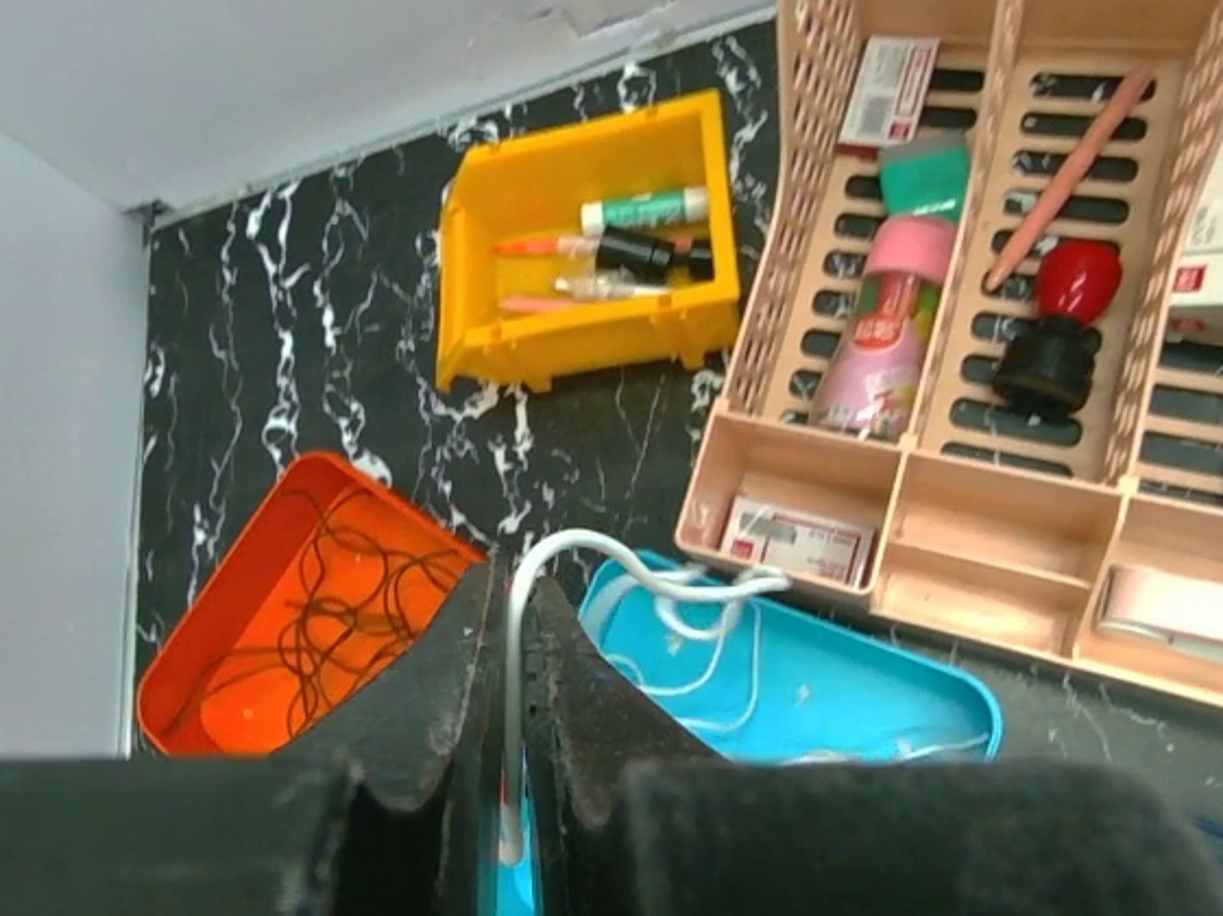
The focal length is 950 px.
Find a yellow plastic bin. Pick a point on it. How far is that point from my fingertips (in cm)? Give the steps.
Where the fingertips would meet: pixel (512, 577), depth ≈ 14.9 cm
Yellow plastic bin: pixel (624, 155), depth ≈ 51.1 cm
Forward = object depth - fingertip depth = 51.1 - 14.9 = 36.2 cm
Right of the fingertips ≈ 5.5 cm
Down from the fingertips ≈ -18.5 cm
Distance = sqrt(forward^2 + right^2 + down^2) = sqrt(36.2^2 + 5.5^2 + (-18.5)^2) = 41.0 cm
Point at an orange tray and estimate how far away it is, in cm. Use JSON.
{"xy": [343, 565], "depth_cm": 56.1}
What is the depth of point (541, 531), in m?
0.527
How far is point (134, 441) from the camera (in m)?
0.657
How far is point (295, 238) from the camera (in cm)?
65.7
